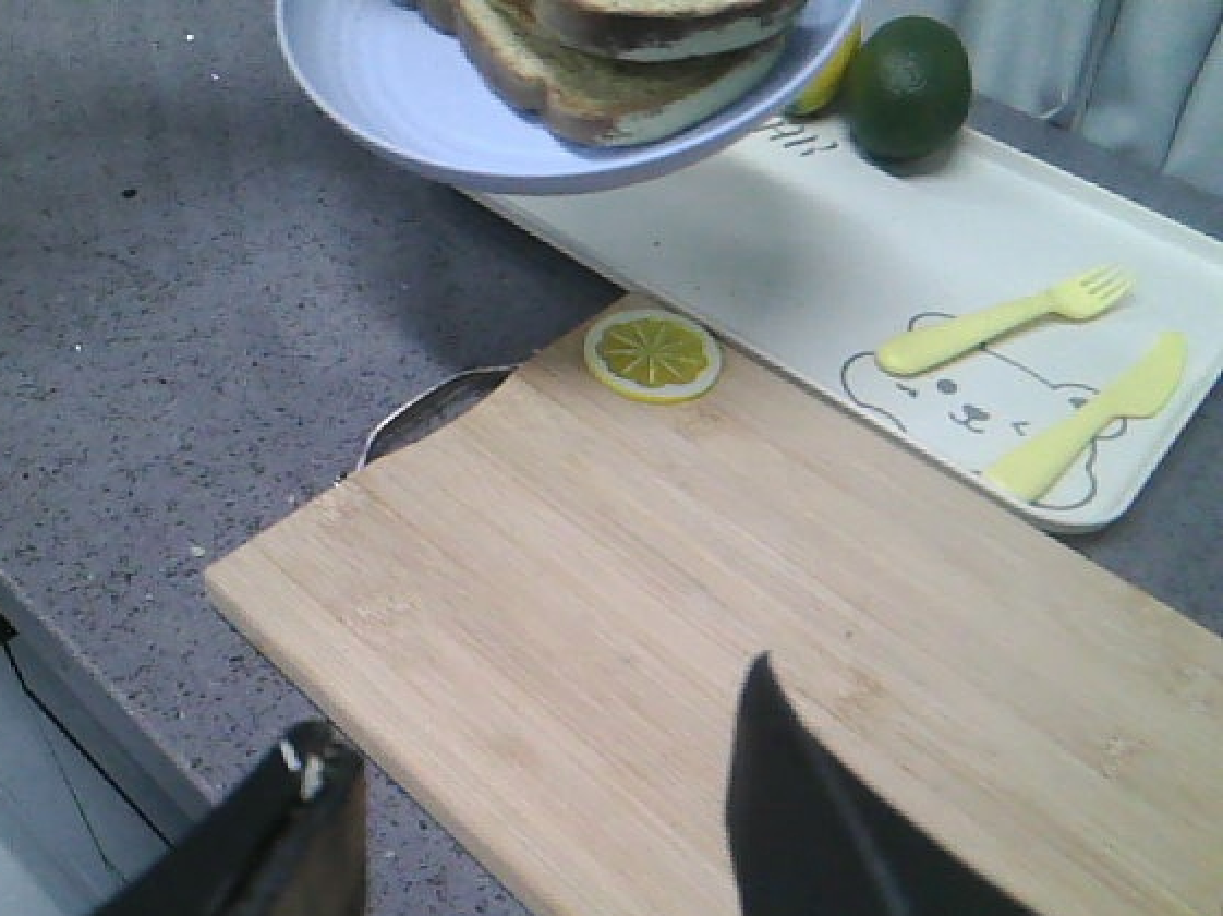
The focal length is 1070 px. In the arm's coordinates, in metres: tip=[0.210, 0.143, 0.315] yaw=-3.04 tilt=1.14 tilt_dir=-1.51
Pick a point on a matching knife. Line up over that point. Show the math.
Matching knife: pixel (1091, 417)
Where the gripper would land: below the picture
Offset right in the picture ≈ 0.261 m
Offset up in the picture ≈ 0.299 m
Picture right, in the arm's axes = (cos(yaw), sin(yaw)) = (cos(-3.04), sin(-3.04)) = (-0.995, -0.101)
Picture up, in the arm's axes = (-sin(yaw), cos(yaw)) = (0.101, -0.995)
Move = offset right × picture right + offset up × picture up = 0.261 × (-0.995, -0.101) + 0.299 × (0.101, -0.995) = (-0.229, -0.324) m
Goal = tip + move = (0.210, 0.143) + (-0.229, -0.324) = (-0.019, -0.181) m
Length of the move = √((-0.229)² + (-0.324)²) = 0.397 m
Lined up before moving (within 0.02 m)? 0.397 ≥ 0.02, so no
